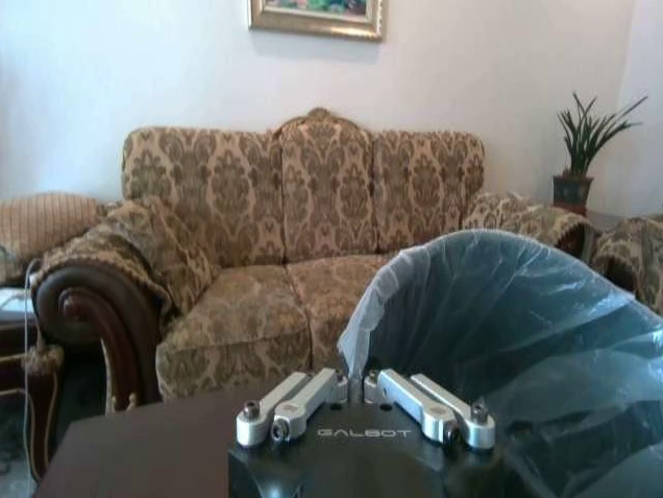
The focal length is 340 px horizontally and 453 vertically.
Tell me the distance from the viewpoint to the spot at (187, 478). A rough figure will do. 0.6 metres.
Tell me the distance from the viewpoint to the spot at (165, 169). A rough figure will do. 1.6 metres.
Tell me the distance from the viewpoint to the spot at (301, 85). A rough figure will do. 2.0 metres.
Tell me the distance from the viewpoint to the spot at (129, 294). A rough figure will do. 1.1 metres.
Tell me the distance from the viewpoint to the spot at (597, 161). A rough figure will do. 2.9 metres.
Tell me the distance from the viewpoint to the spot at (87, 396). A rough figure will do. 1.2 metres.
